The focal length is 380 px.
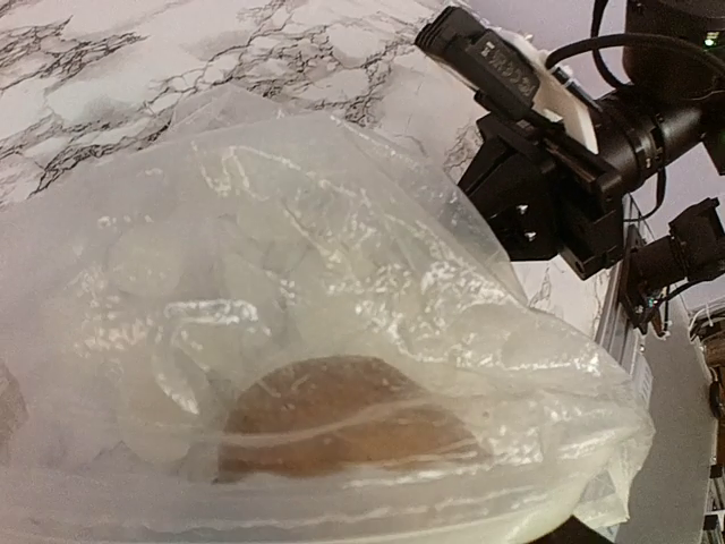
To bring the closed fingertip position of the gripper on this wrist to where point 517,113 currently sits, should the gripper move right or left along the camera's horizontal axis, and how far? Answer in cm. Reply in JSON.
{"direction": "right", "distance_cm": 6.1}

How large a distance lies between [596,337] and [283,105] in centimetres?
32.3

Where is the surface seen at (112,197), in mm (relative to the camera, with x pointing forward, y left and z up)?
(140, 113, 36)

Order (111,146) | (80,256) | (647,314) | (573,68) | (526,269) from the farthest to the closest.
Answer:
(573,68) → (647,314) → (526,269) → (111,146) → (80,256)

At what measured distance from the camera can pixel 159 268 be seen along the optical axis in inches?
5.56

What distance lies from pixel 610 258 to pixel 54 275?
0.26 meters

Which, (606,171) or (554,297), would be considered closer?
(606,171)

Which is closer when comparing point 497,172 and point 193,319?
point 193,319

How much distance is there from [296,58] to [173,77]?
3.57 inches

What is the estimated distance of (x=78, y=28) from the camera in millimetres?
149

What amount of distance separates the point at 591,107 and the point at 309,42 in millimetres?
205

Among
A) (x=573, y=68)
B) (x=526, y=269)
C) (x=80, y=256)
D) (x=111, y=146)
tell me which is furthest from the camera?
(x=573, y=68)

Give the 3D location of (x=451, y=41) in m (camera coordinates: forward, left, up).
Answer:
(0.124, -0.031, 0.090)

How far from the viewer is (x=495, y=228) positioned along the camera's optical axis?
20.7cm

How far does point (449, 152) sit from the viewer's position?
0.922ft

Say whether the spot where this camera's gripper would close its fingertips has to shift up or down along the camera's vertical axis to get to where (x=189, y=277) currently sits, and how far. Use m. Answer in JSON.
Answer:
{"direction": "up", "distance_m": 0.054}

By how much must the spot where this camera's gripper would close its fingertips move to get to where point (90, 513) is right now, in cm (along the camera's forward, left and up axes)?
(0.0, 10.1, -3.0)

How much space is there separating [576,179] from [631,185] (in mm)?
43

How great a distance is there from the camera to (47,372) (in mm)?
104

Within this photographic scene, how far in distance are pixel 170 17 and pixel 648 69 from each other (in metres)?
0.28

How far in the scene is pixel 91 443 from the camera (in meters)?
0.10

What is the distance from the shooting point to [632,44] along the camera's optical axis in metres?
0.13

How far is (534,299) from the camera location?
27.1 cm

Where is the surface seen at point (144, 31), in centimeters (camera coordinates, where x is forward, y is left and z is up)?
(17.4, 14.0, 15.4)

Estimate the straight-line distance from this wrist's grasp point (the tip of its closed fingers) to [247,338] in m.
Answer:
0.08

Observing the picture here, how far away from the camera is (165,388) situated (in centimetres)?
12.3

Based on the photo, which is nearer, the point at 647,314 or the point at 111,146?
the point at 111,146
